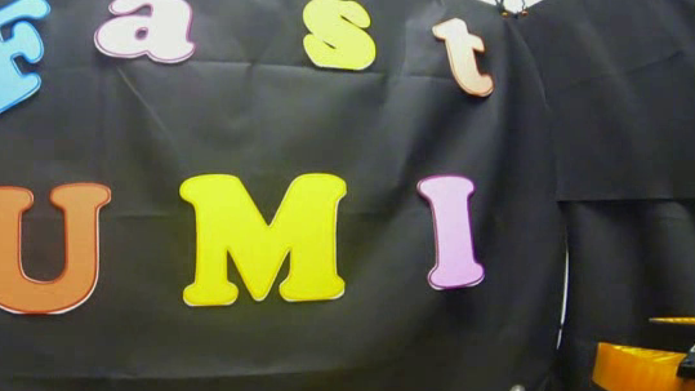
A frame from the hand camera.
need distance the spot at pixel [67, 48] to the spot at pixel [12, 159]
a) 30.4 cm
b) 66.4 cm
a
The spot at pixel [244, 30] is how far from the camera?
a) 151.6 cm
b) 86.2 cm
b
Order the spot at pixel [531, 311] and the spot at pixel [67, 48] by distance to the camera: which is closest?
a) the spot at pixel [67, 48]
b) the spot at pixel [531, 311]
a
